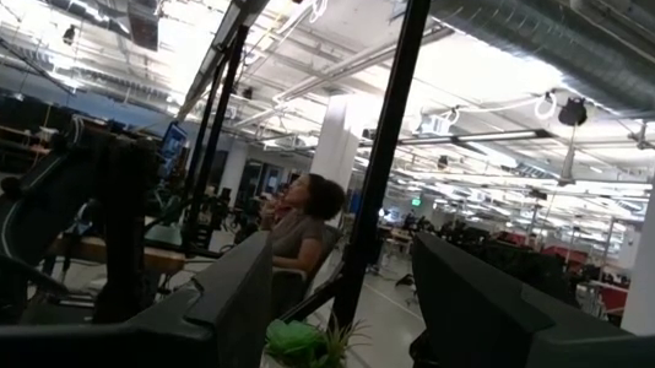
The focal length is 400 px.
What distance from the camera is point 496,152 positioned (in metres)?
5.331

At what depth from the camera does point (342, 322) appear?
684 mm

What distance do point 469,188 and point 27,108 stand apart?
5.720 m

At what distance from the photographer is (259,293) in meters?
0.085

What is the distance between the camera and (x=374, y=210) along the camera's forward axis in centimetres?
71.4

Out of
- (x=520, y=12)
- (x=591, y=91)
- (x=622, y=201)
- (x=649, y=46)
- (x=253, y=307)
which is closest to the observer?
(x=253, y=307)

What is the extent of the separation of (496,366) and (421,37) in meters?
0.746

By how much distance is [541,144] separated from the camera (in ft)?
16.714

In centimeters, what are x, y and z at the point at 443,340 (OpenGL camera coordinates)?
(2.5, -3.4, -8.7)

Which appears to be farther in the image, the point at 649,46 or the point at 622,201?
the point at 622,201

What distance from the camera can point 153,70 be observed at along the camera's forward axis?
5.115 meters

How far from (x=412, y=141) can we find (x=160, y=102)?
11.398 ft

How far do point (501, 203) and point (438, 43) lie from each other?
261.7 centimetres

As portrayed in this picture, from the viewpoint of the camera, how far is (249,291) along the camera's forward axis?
7.9 cm

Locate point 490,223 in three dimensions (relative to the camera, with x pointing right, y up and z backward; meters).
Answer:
(2.176, -0.534, -5.382)

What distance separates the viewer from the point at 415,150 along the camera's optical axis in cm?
570.9

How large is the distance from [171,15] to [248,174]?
6.914 ft

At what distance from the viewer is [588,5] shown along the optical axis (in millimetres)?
2068

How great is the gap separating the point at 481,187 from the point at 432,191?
25.59 inches

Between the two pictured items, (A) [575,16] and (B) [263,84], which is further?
(B) [263,84]

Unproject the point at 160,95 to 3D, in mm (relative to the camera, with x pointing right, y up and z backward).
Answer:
(-2211, 1173, -5156)

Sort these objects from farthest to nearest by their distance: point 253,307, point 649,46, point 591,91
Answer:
point 591,91 → point 649,46 → point 253,307

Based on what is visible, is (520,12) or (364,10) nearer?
(520,12)
